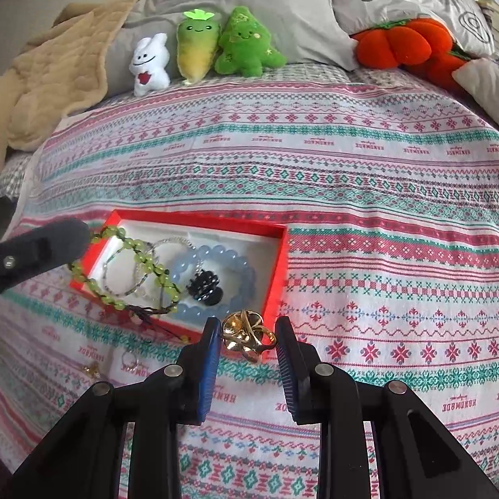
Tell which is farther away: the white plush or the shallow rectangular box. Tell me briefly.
It would be the white plush.
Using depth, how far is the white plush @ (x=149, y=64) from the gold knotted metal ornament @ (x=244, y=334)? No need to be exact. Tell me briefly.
Approximately 679 mm.
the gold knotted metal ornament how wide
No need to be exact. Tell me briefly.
About 22 mm, judging by the image.
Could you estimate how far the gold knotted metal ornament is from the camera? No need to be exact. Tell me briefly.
The gold knotted metal ornament sits about 116 mm away.
